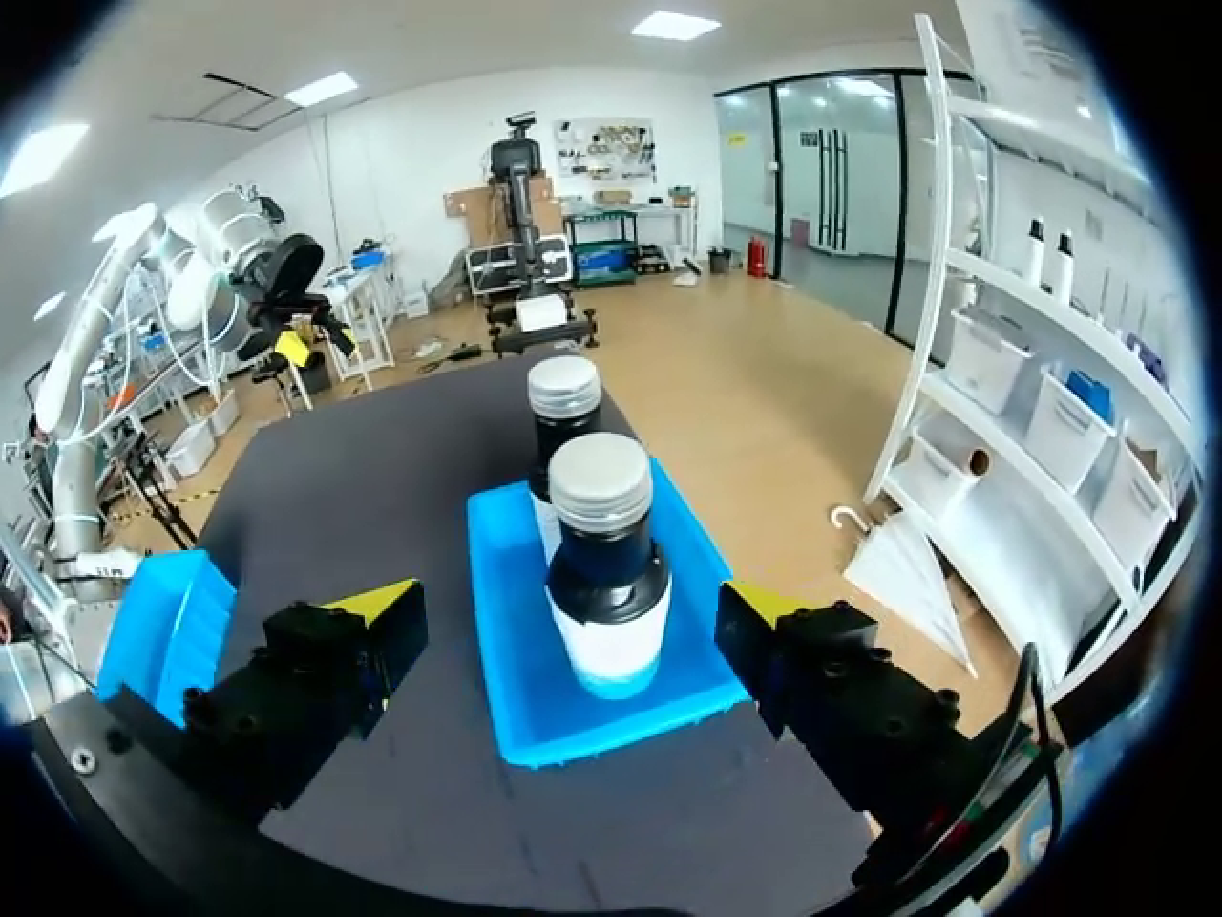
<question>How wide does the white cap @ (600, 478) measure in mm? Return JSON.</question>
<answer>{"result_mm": 38}</answer>
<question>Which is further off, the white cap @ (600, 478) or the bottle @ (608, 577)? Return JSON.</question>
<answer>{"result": "bottle"}</answer>
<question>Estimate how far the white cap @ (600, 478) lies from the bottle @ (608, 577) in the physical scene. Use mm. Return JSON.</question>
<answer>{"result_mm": 51}</answer>
